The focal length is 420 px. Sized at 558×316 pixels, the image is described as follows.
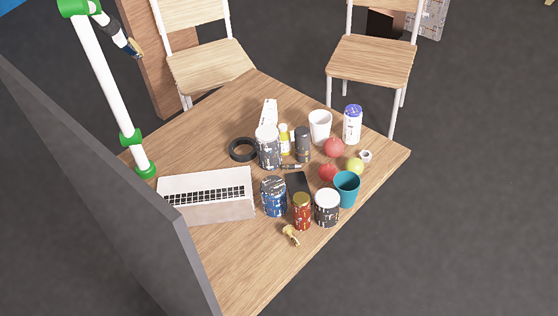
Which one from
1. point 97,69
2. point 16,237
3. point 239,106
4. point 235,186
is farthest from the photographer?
point 16,237

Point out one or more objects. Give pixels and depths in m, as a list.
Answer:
- bolt [289, 232]: 1.223 m
- cup [320, 130]: 1.419 m
- bottle [285, 139]: 1.411 m
- battery [291, 166]: 1.410 m

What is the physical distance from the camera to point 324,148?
1422 millimetres

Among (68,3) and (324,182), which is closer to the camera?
(68,3)

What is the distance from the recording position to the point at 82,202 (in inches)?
92.34

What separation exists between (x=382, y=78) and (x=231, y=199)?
137.7cm

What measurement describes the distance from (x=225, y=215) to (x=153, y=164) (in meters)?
0.376

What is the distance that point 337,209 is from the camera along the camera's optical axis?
120.1cm

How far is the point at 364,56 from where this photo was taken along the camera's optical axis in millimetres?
2333

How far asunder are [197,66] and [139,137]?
44.83 inches

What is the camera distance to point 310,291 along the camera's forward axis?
6.257 ft

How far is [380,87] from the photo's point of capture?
9.398 feet

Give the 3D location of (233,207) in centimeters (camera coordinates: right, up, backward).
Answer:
(-12.5, -13.6, -116.1)

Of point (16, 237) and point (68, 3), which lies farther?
point (16, 237)

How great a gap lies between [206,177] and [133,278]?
911mm

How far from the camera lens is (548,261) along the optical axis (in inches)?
76.04

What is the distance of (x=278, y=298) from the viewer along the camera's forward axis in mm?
1894

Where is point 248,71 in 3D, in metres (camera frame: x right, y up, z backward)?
(-0.134, 0.378, -1.823)
